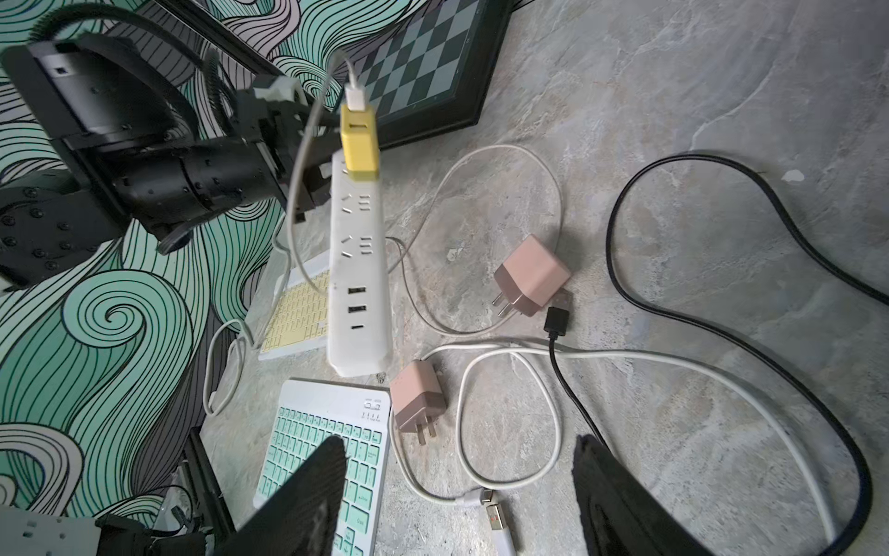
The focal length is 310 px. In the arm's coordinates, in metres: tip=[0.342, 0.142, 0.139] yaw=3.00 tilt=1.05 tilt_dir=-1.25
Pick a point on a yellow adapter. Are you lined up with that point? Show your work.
Yellow adapter: pixel (358, 145)
Where the gripper would land, going straight down: (593, 440)
Error right in the picture ≈ -0.102 m
Error up in the picture ≈ 0.189 m
Picture right, in the arm's axes = (cos(yaw), sin(yaw)) = (cos(3.00), sin(3.00)) = (-0.990, 0.141)
Picture up, in the arm's axes = (-sin(yaw), cos(yaw)) = (-0.141, -0.990)
Move = error right * picture right + error up * picture up = -0.102 * (-0.990, 0.141) + 0.189 * (-0.141, -0.990) = (0.074, -0.201) m
New position = tip + move = (0.342, 0.142) + (0.074, -0.201) = (0.416, -0.059) m
Length of the move = sqrt(0.074^2 + (-0.201)^2) = 0.214 m
Lined up (within 0.02 m)? 0.214 >= 0.02, so no
